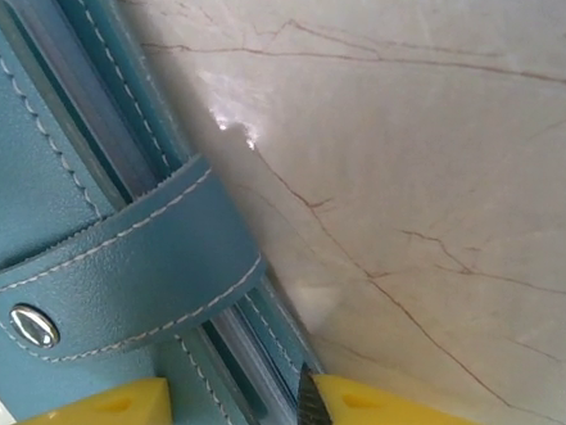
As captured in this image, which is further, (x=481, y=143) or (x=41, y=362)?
(x=41, y=362)

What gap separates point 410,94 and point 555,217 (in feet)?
0.080

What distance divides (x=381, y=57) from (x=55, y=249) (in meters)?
0.054

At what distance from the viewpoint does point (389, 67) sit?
0.066 metres

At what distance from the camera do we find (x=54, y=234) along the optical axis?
0.076 m

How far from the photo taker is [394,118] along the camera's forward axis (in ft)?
0.226

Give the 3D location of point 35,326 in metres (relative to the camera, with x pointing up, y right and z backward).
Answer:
(-0.020, -0.043, -0.082)

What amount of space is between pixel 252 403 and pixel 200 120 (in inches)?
2.16

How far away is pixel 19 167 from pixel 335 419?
0.191 feet

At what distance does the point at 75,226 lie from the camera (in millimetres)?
74

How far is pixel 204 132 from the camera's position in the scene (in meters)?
0.080

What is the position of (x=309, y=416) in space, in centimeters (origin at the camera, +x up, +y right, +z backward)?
(-3.3, 0.4, -8.2)

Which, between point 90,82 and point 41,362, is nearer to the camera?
point 90,82

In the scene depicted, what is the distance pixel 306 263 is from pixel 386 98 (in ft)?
0.101

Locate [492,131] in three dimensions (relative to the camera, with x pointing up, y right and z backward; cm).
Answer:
(1.0, 2.6, -6.6)

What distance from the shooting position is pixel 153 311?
0.248 ft

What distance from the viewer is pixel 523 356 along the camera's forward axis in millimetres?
80

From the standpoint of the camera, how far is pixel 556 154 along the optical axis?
0.213 ft

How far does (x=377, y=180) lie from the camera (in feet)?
0.242
